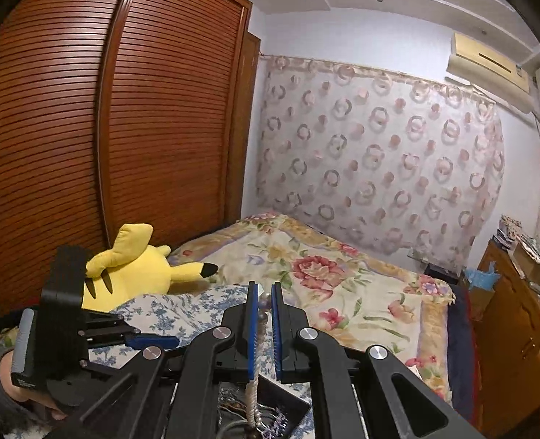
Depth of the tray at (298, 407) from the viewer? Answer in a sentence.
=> It's 20.0 cm away.
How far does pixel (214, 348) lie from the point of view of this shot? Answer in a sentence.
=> It's 6.8 cm away.
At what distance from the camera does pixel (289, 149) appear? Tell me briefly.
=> About 203.6 cm from the camera.
